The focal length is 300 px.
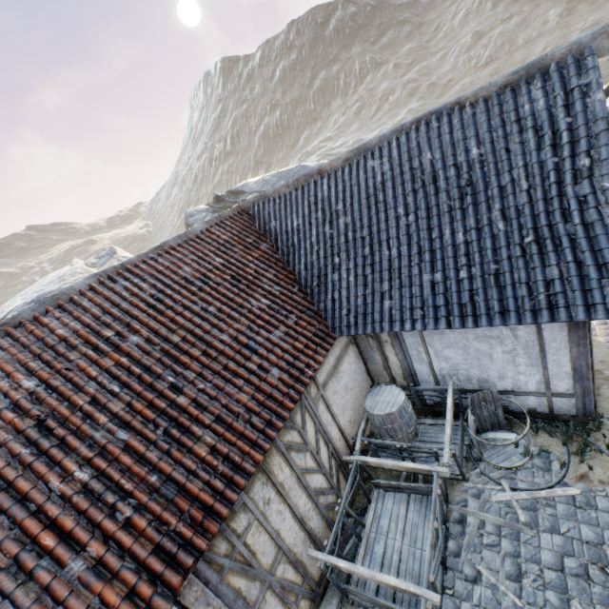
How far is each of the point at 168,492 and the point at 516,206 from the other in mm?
6252

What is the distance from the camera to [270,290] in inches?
262

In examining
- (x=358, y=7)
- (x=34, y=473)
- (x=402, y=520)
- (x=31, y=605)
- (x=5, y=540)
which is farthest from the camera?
(x=358, y=7)

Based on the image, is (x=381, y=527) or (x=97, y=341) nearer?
(x=97, y=341)

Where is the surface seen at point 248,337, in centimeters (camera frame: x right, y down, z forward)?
(-103, 61, 565)

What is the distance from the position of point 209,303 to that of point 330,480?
4.08 m

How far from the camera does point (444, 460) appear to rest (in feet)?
16.9

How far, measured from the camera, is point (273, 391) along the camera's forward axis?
5.06m

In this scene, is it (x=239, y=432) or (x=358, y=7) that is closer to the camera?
(x=239, y=432)

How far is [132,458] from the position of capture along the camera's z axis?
3.88 meters

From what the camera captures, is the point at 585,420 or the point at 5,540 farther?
the point at 585,420

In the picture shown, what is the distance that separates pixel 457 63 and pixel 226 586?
2903 inches

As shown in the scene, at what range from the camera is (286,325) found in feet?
20.1

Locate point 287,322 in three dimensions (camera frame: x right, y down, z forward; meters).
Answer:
(-0.34, 0.36, 6.15)

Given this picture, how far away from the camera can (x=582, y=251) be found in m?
4.10

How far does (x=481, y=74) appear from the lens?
47.3 m

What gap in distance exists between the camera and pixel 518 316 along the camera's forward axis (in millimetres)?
4461

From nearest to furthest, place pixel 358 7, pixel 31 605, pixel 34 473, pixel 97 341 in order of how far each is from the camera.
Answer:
pixel 31 605 → pixel 34 473 → pixel 97 341 → pixel 358 7

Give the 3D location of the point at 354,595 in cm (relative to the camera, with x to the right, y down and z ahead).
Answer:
(78, 455, 477)

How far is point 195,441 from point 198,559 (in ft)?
4.25

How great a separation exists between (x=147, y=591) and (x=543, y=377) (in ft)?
22.1

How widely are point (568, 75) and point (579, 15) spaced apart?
63452 millimetres

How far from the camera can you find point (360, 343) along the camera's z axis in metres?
7.38
